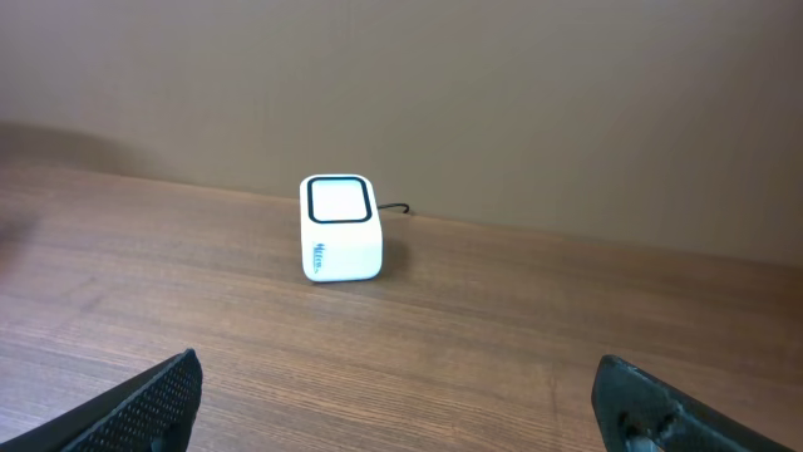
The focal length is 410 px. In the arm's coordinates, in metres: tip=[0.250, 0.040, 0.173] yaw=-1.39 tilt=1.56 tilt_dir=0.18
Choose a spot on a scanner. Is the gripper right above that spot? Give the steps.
Scanner: pixel (341, 226)
Spot straight below the gripper: below the picture
Error right in the picture ~ -0.057 m
Error up in the picture ~ 0.335 m
Picture right, in the arm's axes = (cos(yaw), sin(yaw)) = (cos(-1.39), sin(-1.39)) = (0.180, -0.984)
Picture up, in the arm's axes = (-sin(yaw), cos(yaw)) = (0.984, 0.180)
Move = error right * picture right + error up * picture up = -0.057 * (0.180, -0.984) + 0.335 * (0.984, 0.180) = (0.319, 0.116) m
New position = tip + move = (0.250, 0.040) + (0.319, 0.116) = (0.569, 0.156) m
Length of the move = sqrt(0.319**2 + 0.116**2) = 0.339 m
Lined up (within 0.02 m)? 0.339 >= 0.02, so no
